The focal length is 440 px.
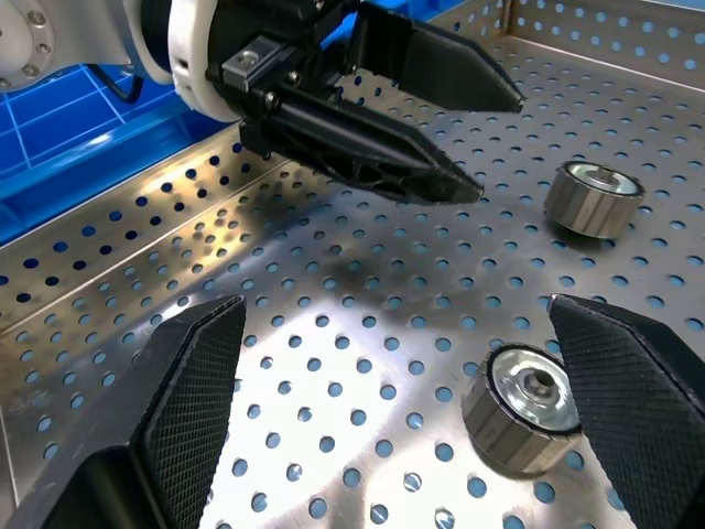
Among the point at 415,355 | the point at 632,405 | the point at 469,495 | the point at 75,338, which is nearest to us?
the point at 632,405

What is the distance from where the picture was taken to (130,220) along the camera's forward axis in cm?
23.5

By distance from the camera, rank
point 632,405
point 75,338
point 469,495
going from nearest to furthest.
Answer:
point 632,405, point 469,495, point 75,338

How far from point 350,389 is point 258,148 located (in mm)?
100

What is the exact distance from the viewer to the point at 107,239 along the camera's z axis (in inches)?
9.13

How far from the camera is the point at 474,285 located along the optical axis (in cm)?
19.5

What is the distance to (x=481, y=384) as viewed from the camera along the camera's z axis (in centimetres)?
13.7

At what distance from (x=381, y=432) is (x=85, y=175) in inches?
7.51

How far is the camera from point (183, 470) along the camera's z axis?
6.7 centimetres

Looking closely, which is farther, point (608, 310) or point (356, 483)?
point (356, 483)

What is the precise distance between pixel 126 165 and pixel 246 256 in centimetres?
8.0

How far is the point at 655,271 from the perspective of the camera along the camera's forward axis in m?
0.188

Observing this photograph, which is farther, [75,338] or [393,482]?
[75,338]

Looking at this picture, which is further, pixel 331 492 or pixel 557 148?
pixel 557 148

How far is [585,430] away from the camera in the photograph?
8.7 cm

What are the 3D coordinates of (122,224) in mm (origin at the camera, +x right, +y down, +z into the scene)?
(-121, -22, 233)

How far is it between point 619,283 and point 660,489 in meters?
0.143

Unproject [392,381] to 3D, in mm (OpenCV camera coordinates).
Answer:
(17, 46, 171)

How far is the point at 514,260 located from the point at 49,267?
231 mm

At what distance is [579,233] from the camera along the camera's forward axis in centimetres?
19.2

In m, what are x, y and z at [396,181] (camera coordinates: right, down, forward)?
(0.016, -0.028, 0.145)

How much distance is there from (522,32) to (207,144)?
0.254 m

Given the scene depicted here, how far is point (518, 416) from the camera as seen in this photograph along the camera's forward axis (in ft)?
0.417
